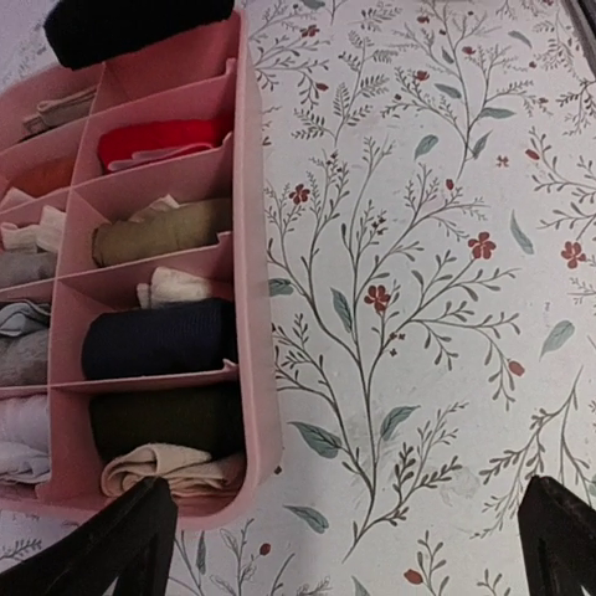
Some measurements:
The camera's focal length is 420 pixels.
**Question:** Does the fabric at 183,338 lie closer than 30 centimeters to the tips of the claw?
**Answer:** Yes.

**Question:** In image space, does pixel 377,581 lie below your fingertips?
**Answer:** Yes.

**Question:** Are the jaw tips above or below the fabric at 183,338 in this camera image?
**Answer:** Below.

